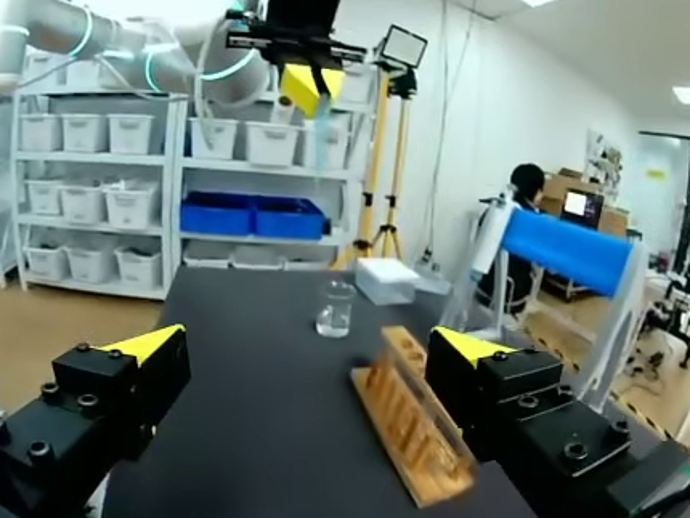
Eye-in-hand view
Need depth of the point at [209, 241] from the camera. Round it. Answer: 209 cm
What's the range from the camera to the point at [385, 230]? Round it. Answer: 226 cm
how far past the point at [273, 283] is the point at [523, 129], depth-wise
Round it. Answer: 217 cm
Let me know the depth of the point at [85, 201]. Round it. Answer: 150 cm
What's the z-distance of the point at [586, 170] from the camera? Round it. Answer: 343 cm
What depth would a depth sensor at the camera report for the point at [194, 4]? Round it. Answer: 176 cm
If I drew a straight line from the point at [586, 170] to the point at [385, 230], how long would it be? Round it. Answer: 320 cm
